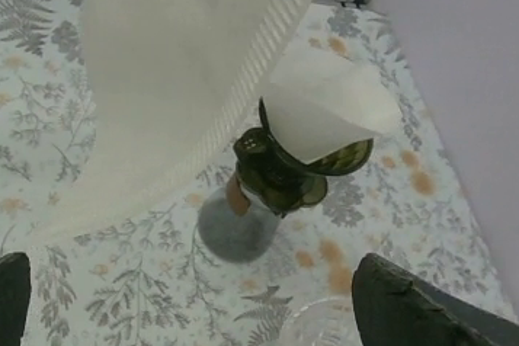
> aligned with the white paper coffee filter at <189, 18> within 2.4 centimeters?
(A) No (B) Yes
A
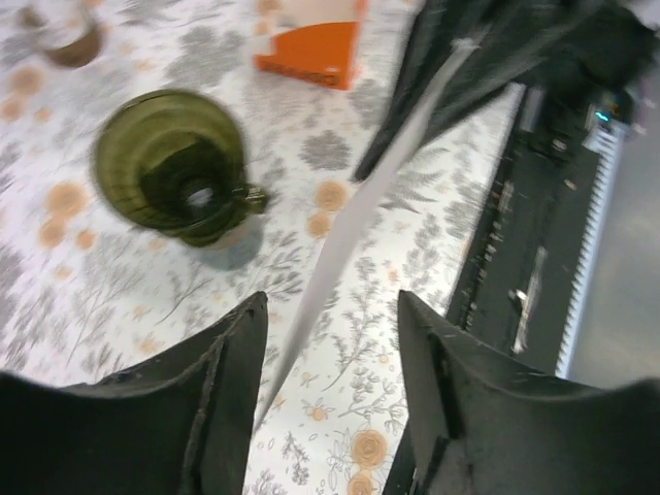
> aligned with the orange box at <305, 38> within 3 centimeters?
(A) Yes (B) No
B
